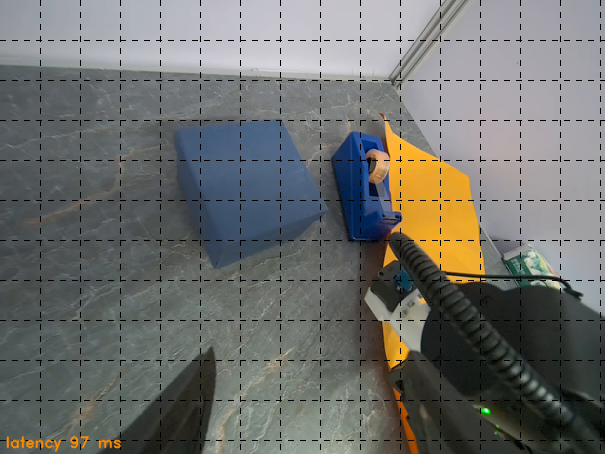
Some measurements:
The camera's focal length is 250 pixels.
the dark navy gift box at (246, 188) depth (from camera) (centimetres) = 27
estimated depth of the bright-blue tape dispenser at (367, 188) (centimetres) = 37
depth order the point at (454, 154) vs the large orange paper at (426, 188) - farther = point at (454, 154)
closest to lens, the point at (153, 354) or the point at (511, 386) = point at (511, 386)
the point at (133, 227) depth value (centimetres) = 28
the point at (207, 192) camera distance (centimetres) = 25
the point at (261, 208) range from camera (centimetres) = 27
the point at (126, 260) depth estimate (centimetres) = 27
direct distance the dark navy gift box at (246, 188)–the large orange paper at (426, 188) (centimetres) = 41
